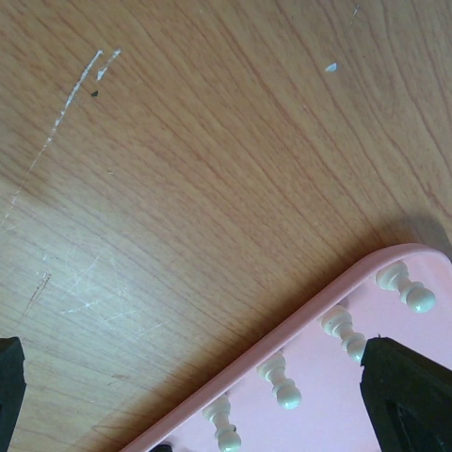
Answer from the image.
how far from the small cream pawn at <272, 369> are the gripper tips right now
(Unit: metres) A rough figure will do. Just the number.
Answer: 0.10
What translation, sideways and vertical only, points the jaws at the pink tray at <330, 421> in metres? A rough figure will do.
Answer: right 0.09 / down 0.15
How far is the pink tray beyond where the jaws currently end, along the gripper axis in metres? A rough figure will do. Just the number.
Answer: 0.10
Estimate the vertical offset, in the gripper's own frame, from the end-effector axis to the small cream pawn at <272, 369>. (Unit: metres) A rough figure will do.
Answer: down 0.07
